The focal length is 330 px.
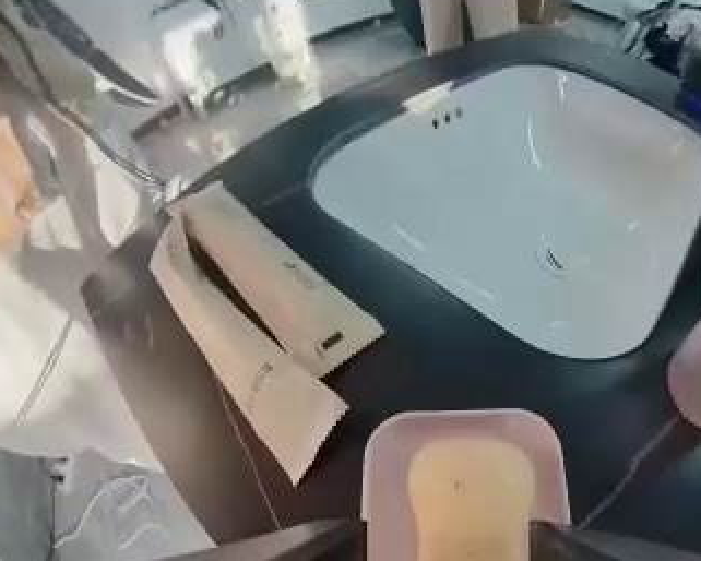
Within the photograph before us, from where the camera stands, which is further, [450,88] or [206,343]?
[450,88]

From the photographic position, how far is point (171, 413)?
0.600 feet

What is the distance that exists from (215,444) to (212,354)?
48mm

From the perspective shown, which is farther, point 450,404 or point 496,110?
point 496,110

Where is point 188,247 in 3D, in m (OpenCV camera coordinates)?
(-0.120, -0.027, 0.250)

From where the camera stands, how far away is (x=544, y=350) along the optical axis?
154 mm

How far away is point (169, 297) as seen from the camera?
220mm

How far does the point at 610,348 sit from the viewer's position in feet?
0.477

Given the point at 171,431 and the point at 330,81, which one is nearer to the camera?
the point at 171,431

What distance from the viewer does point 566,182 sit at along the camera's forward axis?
35.6 centimetres

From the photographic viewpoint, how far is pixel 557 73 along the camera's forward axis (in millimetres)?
397

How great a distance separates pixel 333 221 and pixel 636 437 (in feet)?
0.780

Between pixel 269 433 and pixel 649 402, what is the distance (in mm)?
202

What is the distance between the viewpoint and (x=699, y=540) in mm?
69

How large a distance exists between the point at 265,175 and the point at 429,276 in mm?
185

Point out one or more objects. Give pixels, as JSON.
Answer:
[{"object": "pink dish", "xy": [383, 474]}]

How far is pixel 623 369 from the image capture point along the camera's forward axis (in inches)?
5.32

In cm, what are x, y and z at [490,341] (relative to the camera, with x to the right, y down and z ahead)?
(7.4, 3.1, 16.5)
